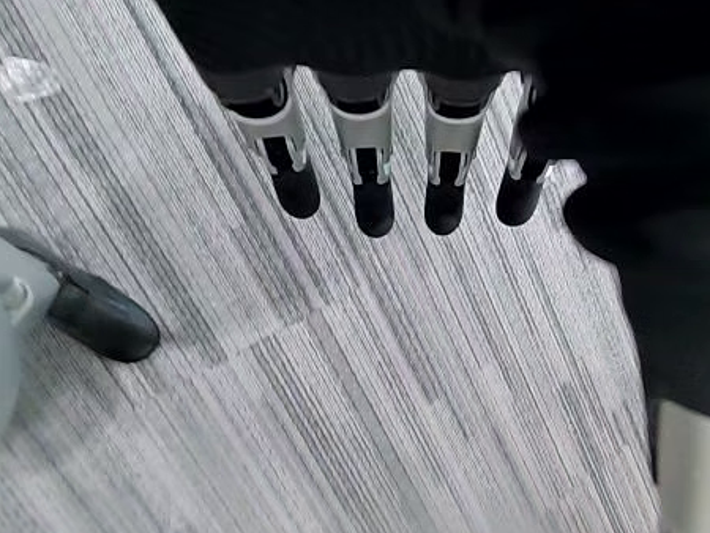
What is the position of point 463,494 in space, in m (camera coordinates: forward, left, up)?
(0.658, -0.152, -0.322)

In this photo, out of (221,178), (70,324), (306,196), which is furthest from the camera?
(221,178)

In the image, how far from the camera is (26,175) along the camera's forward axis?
21.21 inches

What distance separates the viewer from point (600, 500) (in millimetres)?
730

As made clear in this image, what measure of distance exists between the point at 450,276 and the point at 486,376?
0.15m

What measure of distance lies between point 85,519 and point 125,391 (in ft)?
0.46

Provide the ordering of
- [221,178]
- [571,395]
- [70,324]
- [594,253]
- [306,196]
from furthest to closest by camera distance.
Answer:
[571,395] → [221,178] → [70,324] → [306,196] → [594,253]

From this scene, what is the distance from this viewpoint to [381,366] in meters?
0.63

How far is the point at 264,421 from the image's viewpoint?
59.0 cm

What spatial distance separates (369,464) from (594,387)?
378mm

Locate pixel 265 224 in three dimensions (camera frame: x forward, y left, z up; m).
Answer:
(0.598, 0.102, 0.047)

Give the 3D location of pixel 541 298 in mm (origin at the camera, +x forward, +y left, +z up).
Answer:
(702, -276, -47)

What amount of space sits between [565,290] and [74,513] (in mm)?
676

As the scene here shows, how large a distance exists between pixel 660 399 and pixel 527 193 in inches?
4.12

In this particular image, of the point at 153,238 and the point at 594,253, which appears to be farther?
the point at 153,238

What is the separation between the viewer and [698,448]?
60mm

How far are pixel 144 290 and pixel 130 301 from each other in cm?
2.0

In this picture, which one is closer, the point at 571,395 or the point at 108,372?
the point at 108,372

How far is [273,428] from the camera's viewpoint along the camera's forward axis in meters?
0.59

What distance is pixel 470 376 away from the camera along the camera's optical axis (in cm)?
66.5

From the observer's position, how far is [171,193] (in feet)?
1.88

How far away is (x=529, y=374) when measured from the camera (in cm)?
69.3

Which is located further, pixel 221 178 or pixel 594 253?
pixel 221 178
